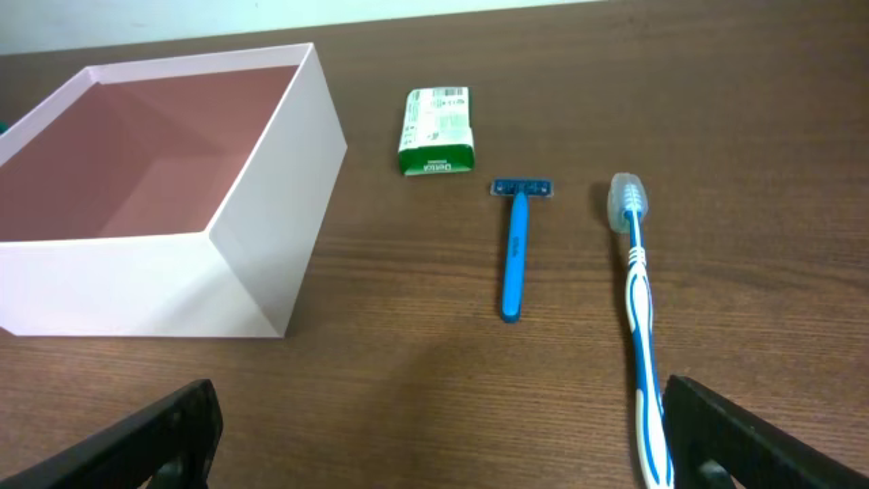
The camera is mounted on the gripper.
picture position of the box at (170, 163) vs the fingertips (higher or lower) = higher
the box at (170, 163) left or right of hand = left
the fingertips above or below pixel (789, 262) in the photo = below
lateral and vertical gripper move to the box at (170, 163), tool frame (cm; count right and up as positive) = -24.5, -3.1
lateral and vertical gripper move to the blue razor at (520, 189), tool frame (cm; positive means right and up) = +6.2, -2.3
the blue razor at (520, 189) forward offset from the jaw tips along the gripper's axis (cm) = 22.5
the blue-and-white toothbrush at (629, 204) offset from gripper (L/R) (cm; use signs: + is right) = +12.0
